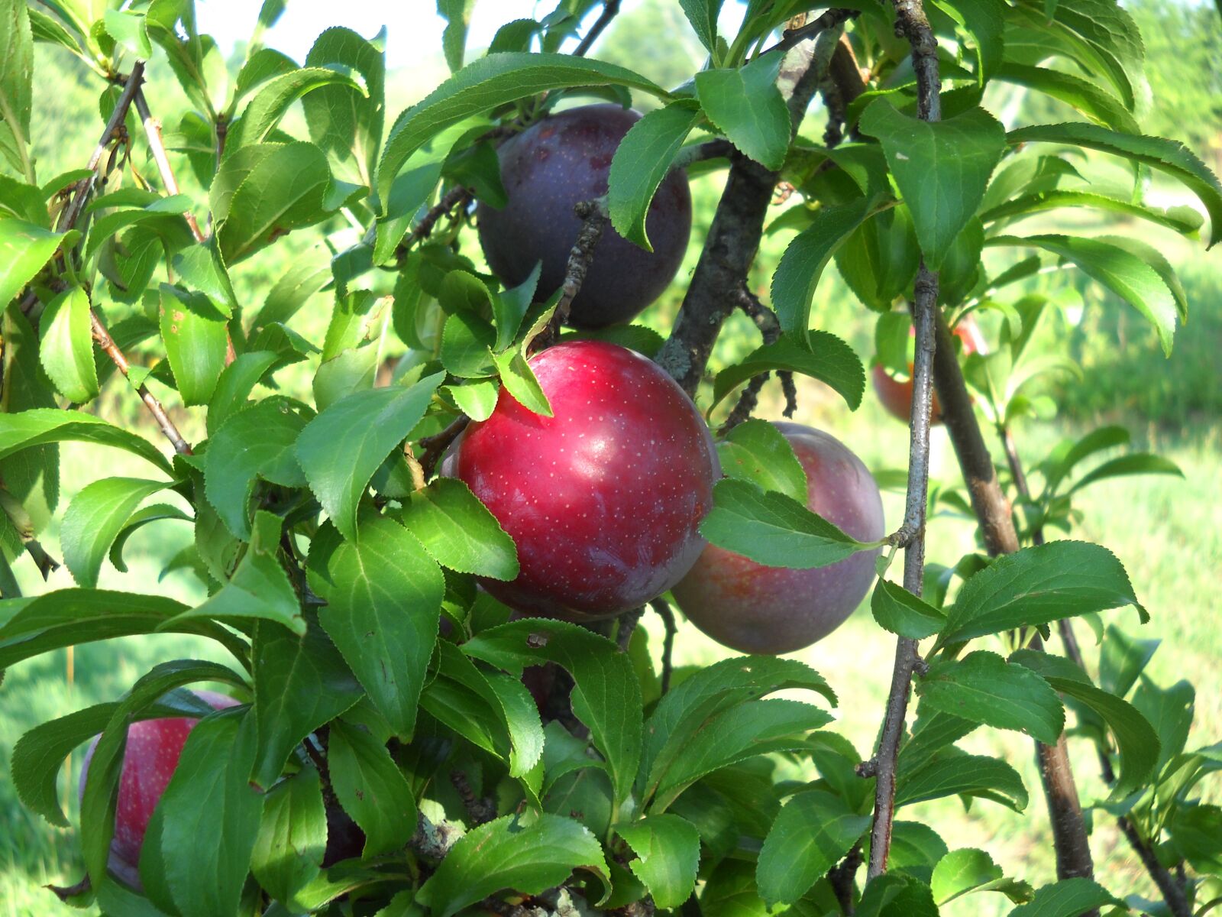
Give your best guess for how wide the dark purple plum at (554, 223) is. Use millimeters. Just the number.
47

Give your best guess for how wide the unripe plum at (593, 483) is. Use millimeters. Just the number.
51

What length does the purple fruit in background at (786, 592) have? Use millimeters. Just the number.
54

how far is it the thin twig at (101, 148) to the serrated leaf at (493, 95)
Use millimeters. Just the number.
87

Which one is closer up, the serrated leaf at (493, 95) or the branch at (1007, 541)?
serrated leaf

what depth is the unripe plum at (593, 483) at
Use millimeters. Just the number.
325

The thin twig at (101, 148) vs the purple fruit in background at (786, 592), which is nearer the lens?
thin twig

